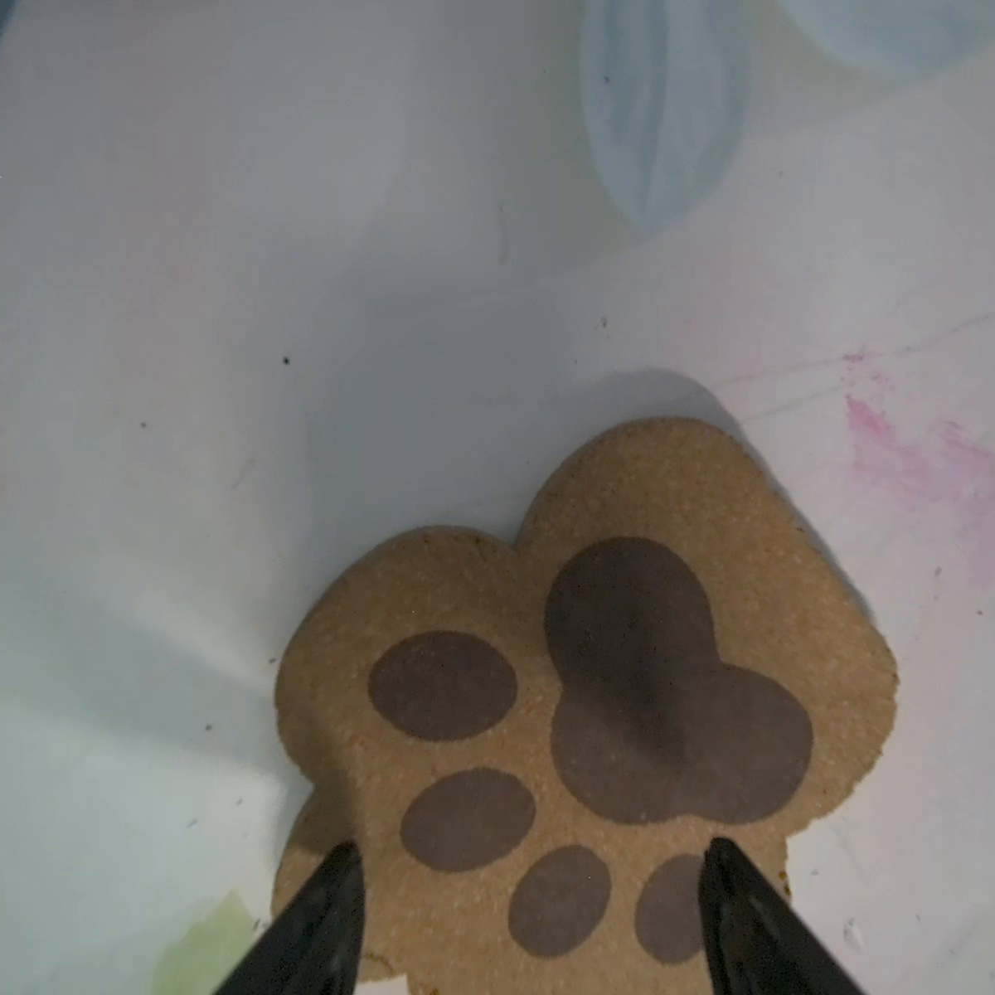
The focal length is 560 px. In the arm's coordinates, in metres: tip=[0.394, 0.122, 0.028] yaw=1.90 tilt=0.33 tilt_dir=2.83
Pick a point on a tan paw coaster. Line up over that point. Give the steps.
Tan paw coaster: pixel (581, 690)
Going straight down, the gripper lands at: (520, 787)
Gap right in the image ≈ 0.012 m
Gap up in the image ≈ 0.017 m
Image right, in the arm's axes = (cos(yaw), sin(yaw)) = (cos(1.90), sin(1.90)) = (-0.323, 0.946)
Image up, in the arm's axes = (-sin(yaw), cos(yaw)) = (-0.946, -0.323)
Move = gap right × image right + gap up × image up = 0.012 × (-0.323, 0.946) + 0.017 × (-0.946, -0.323) = (-0.020, 0.006) m
Target = tip + move = (0.394, 0.122) + (-0.020, 0.006) = (0.374, 0.128) m
Length of the move = √((-0.020)² + 0.006²) = 0.021 m
Lined up before moving (within 0.02 m)? 0.021 ≥ 0.02, so no
